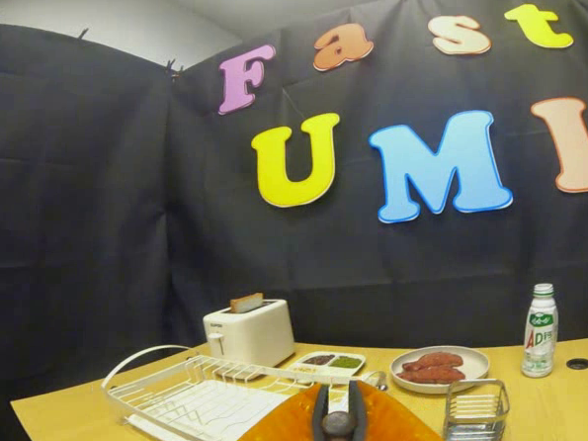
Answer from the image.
Where along the depth axis is point (200, 57), counting from the camera? Give it in millimeters.
Roughly 1836 millimeters

point (189, 84) further than 2000 millimeters from cam
Nope

Can you measure point (498, 44) to point (189, 84)? Give it in millimeters.
Roughly 1227 millimeters

Straight-line distance, point (267, 319) to point (200, 57)? Give it in millimeters.
Roughly 1973 millimeters

What's the range from the camera to point (498, 44)? Give it in millimeters.
Roughly 662 millimeters

Point (371, 333) vs point (469, 340): is the first one nearer the camera?
Nope

From point (469, 340), how far is point (371, 333)? Give it in millimeters.
Roughly 265 millimeters

